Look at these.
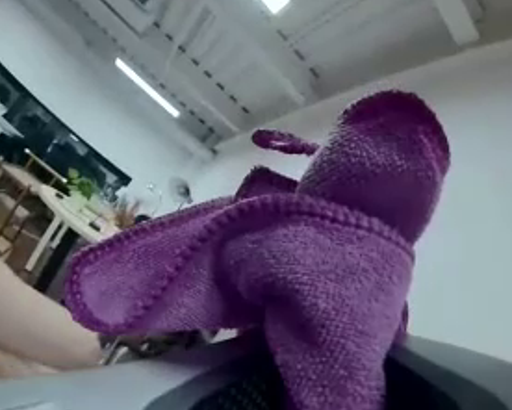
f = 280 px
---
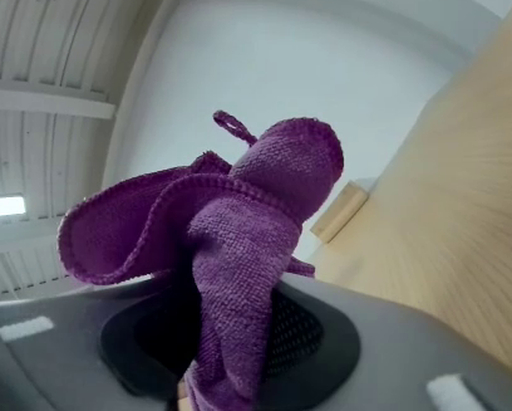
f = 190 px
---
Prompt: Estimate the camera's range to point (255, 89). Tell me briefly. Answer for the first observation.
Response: Looks like 3.27 meters.

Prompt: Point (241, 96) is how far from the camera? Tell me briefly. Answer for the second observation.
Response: 0.85 meters or so.

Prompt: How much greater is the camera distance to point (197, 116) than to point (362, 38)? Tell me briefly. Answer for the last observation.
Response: 0.47 meters behind.

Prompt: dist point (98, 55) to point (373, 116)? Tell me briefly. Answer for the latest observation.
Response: ~2.04 meters

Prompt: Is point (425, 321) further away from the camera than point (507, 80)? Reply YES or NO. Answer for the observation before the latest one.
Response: NO

